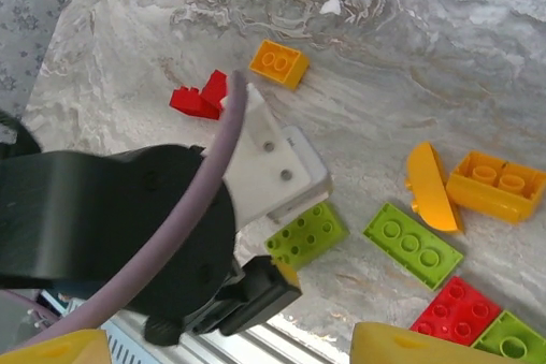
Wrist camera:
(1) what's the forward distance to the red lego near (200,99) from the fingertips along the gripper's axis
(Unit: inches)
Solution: 13.9 in
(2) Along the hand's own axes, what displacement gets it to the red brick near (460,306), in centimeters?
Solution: 14.9 cm right, 11.0 cm down, 13.7 cm forward
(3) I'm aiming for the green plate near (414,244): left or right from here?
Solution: Right
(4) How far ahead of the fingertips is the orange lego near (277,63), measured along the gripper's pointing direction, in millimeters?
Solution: 330 mm
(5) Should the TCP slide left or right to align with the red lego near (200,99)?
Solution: Left
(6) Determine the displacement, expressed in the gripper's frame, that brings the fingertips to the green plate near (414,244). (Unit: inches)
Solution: 5.3 in right, 3.6 in down, 7.2 in forward
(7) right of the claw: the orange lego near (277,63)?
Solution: Yes
